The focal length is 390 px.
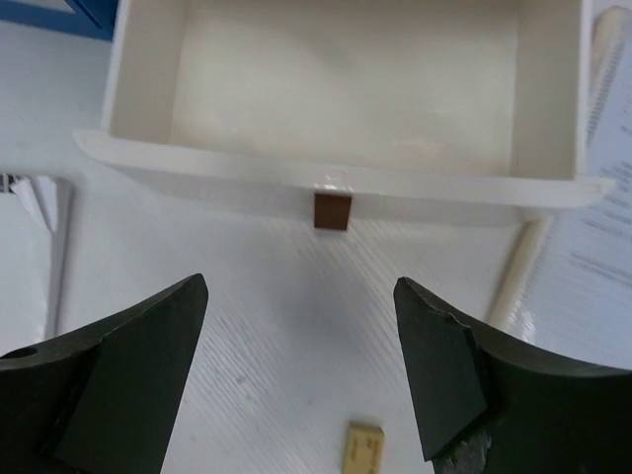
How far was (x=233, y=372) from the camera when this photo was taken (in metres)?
0.25

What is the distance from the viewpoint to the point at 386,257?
0.843 feet

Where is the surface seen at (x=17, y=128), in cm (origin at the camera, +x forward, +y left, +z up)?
(26.9, 21.1, 8.0)

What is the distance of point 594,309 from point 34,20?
0.43 metres

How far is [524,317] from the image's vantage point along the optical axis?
0.25 m

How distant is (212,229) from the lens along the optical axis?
0.855 feet

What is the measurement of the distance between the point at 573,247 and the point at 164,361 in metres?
0.26

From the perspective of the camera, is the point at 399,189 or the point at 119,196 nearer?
the point at 399,189

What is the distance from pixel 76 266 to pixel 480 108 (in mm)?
296

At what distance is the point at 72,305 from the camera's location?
0.846ft

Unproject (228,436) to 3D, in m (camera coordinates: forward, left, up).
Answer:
(0.249, 0.057, -0.126)

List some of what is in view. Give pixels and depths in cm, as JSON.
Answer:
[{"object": "small tan block", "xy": [363, 449], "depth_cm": 23.6}, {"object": "desk", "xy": [247, 327], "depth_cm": 25.5}, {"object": "brown handle", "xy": [331, 210], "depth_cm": 22.5}]

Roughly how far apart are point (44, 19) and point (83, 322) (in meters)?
0.21

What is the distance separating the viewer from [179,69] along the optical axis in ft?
0.89

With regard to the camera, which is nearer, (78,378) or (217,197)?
(78,378)

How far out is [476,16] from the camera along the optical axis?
0.27m

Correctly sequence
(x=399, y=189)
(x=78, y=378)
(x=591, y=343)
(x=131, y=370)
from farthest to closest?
(x=591, y=343)
(x=399, y=189)
(x=131, y=370)
(x=78, y=378)

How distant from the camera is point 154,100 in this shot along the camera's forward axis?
0.24 m
